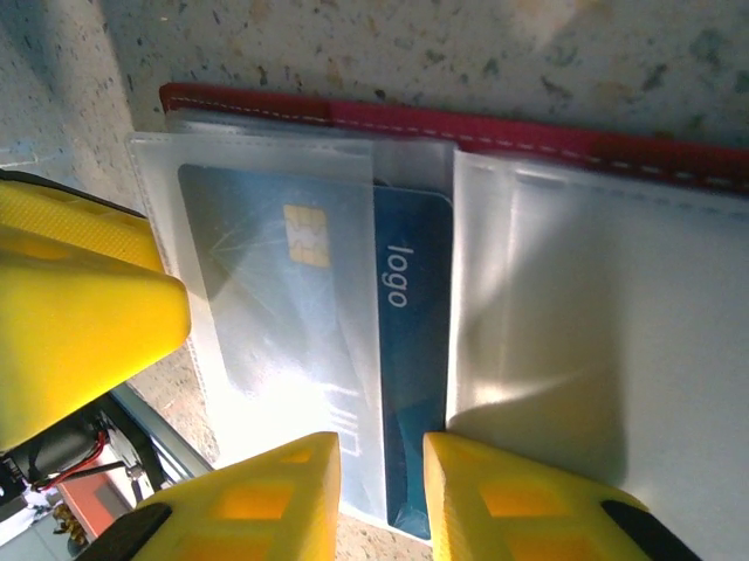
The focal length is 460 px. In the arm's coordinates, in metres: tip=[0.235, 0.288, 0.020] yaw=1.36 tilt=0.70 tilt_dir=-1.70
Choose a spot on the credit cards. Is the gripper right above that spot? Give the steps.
Credit cards: pixel (275, 317)
Going straight down, the gripper lands at: (396, 442)
Error right in the image ≈ -0.034 m
Error up in the image ≈ 0.019 m
Image right, in the arm's axes = (cos(yaw), sin(yaw)) = (cos(1.36), sin(1.36)) = (0.209, 0.978)
Image up, in the arm's axes = (-sin(yaw), cos(yaw)) = (-0.978, 0.209)
Move = error right × image right + error up × image up = -0.034 × (0.209, 0.978) + 0.019 × (-0.978, 0.209) = (-0.026, -0.029) m
New position = tip + move = (0.235, 0.288) + (-0.026, -0.029) = (0.209, 0.259) m
Length of the move = √((-0.026)² + (-0.029)²) = 0.039 m
Lined up (within 0.02 m)? 0.039 ≥ 0.02, so no
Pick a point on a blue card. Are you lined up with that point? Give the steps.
Blue card: pixel (409, 352)
Going straight down, the gripper lands at: (396, 442)
Error right in the image ≈ 0.002 m
Error up in the image ≈ 0.024 m
Image right, in the arm's axes = (cos(yaw), sin(yaw)) = (cos(1.36), sin(1.36)) = (0.209, 0.978)
Image up, in the arm's axes = (-sin(yaw), cos(yaw)) = (-0.978, 0.209)
Move = error right × image right + error up × image up = 0.002 × (0.209, 0.978) + 0.024 × (-0.978, 0.209) = (-0.023, 0.007) m
New position = tip + move = (0.235, 0.288) + (-0.023, 0.007) = (0.212, 0.295) m
Length of the move = √((-0.023)² + 0.007²) = 0.024 m
Lined up (within 0.02 m)? 0.024 ≥ 0.02, so no
